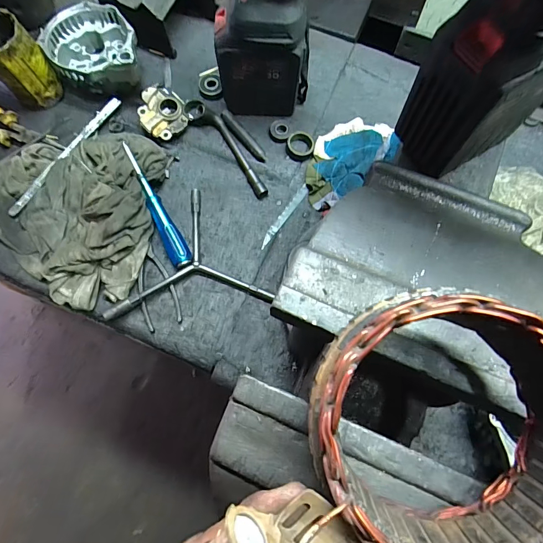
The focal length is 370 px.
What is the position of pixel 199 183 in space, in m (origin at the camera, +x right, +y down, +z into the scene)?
(-0.110, -0.134, 0.558)

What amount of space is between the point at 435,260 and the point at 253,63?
381 mm

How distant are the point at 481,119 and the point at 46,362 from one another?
4.790 feet

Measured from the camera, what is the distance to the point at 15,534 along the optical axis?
1194mm

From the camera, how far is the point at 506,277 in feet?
0.804

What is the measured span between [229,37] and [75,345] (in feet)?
3.917

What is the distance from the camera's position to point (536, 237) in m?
0.441

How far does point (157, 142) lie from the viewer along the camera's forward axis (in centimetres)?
55.6

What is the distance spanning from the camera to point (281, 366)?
0.469 meters

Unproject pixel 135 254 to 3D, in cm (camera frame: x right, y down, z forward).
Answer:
(-18.4, -2.3, 49.7)

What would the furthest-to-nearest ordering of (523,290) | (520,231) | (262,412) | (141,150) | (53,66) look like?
(53,66) → (141,150) → (520,231) → (523,290) → (262,412)

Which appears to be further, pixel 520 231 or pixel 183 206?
pixel 183 206

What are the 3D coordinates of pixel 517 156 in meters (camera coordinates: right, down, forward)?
(0.386, -0.180, 0.577)

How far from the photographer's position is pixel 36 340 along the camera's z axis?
1.319 m

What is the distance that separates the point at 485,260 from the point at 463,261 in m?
0.018

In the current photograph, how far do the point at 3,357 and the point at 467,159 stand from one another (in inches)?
60.49

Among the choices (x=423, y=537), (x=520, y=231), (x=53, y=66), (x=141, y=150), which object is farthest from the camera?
(x=53, y=66)

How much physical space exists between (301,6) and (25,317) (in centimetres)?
138.3

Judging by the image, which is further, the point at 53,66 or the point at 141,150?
the point at 53,66

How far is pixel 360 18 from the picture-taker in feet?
2.687

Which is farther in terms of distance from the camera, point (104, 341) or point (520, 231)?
point (104, 341)

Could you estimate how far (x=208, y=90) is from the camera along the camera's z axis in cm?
58.4

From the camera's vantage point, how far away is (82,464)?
1.255 metres
